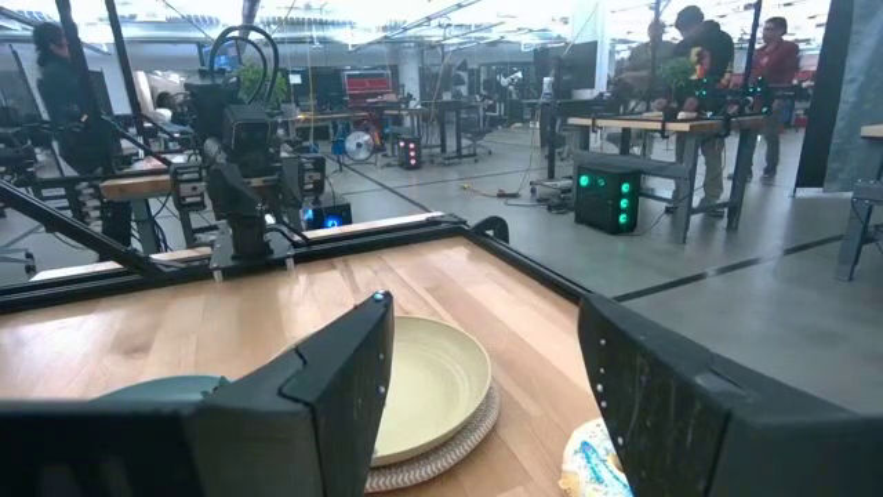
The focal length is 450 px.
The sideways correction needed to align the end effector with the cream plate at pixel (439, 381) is 1 centimeter left.
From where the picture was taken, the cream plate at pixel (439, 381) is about 40 centimeters away.
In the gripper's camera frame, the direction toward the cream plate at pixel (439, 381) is down.
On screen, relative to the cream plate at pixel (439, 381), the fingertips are higher.
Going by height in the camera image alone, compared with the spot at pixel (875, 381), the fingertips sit higher.
